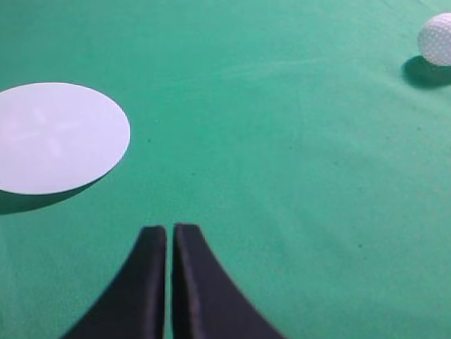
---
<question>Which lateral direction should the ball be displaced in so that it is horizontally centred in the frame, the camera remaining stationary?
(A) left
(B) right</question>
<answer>(A) left</answer>
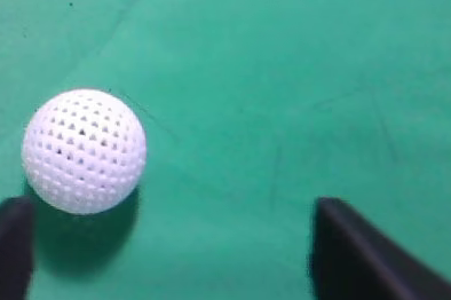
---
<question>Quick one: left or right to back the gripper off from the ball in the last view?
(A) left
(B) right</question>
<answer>(B) right</answer>
